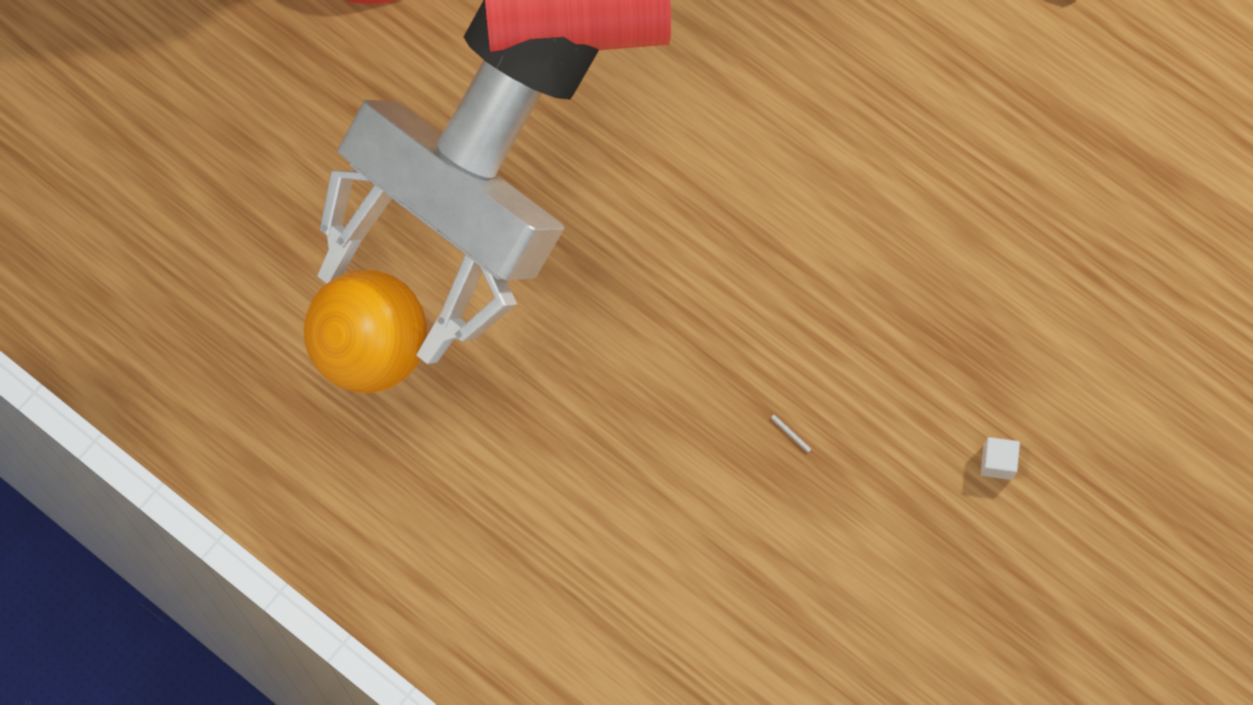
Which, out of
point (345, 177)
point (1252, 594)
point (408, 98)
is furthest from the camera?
point (408, 98)

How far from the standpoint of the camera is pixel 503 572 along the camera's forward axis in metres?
1.679

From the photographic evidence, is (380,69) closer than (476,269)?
No

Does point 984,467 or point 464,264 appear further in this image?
point 984,467

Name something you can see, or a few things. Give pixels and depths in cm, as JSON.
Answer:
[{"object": "block", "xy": [999, 458], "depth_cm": 168.4}]

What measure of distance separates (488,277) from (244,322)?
0.342 meters

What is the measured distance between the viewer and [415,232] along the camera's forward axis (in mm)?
1759

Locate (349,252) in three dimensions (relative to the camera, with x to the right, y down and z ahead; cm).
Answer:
(-17.9, -6.5, 151.1)

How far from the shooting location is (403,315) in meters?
1.478

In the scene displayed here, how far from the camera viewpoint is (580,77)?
4.711ft

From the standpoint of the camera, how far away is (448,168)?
1449mm

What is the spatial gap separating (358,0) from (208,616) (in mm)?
494

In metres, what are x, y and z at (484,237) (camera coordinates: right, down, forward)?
(-0.088, -0.071, 1.442)

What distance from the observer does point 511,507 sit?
5.558 feet

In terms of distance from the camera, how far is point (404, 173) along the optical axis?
4.802ft

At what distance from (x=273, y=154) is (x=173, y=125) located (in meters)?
0.081

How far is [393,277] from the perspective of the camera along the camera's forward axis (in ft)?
4.917

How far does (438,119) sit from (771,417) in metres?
0.345
